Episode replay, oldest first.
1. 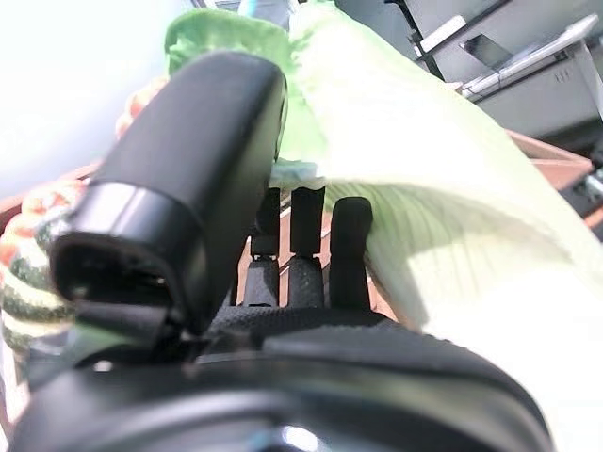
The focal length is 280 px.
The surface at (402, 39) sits 1.67 meters from the camera.
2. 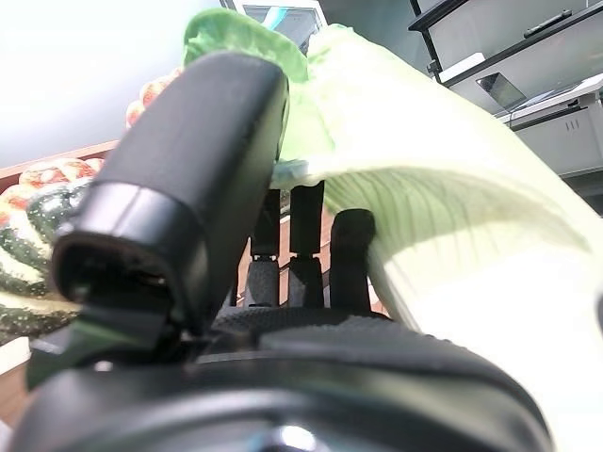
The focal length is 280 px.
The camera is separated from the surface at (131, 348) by 0.05 meters.
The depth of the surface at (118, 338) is 0.05 meters.
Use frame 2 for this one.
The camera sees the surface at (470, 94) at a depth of 1.55 meters.
